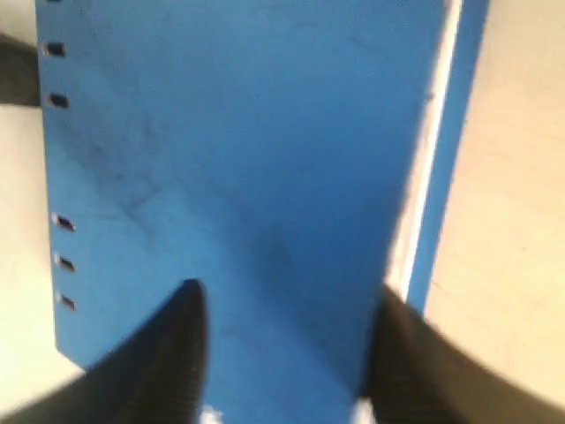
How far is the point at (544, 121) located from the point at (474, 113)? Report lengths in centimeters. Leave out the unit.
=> 1.5
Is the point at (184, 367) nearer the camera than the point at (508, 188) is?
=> Yes
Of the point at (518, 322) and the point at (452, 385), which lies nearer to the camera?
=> point at (452, 385)
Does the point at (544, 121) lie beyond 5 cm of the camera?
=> Yes
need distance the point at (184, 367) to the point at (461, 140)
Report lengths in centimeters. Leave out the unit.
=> 8.5
